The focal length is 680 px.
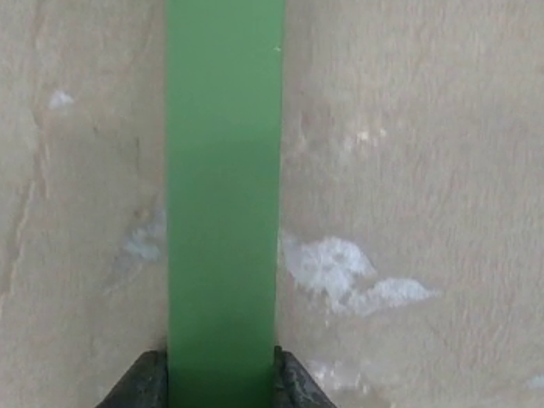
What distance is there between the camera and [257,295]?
0.127 metres

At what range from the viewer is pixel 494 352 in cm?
16.0

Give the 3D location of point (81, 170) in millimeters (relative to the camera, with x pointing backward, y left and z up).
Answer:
(-138, 39, 7)

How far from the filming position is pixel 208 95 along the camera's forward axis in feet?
0.392

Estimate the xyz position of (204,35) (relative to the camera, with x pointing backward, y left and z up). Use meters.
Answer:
(-0.118, 0.012, 0.029)

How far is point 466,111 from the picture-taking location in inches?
5.82

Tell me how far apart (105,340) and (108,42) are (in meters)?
0.063

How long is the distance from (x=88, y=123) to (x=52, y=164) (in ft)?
0.037

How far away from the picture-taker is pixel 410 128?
0.147 metres

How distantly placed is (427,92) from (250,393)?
7.2cm

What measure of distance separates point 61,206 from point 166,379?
0.142ft

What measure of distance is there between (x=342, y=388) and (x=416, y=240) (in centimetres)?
3.8

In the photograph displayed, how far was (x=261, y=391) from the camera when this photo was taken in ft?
0.426

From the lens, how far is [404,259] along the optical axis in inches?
6.00

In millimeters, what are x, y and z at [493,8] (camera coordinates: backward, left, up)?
(-144, -45, 40)

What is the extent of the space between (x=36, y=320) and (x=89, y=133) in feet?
0.139

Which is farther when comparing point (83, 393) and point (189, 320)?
point (83, 393)

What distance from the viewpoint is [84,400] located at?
0.148 metres

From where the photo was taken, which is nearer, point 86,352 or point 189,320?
point 189,320

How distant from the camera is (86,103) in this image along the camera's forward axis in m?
0.136
